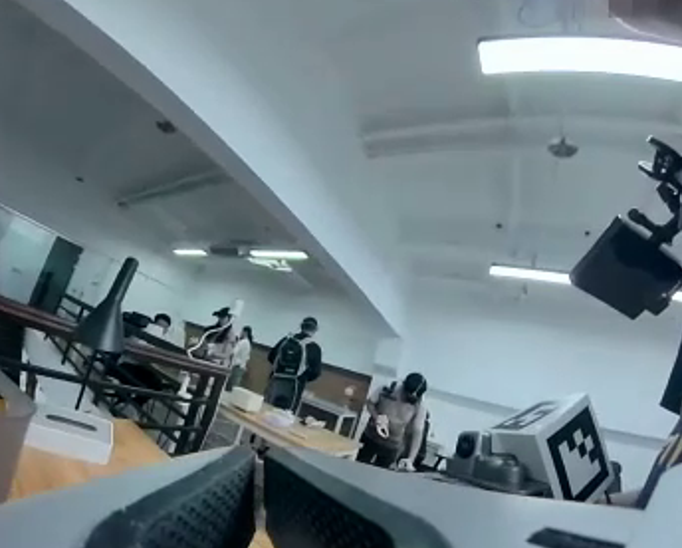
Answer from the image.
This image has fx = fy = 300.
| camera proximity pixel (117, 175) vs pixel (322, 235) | pixel (322, 235) |
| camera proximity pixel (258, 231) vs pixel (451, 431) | pixel (451, 431) |
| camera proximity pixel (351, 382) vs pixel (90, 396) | pixel (90, 396) |
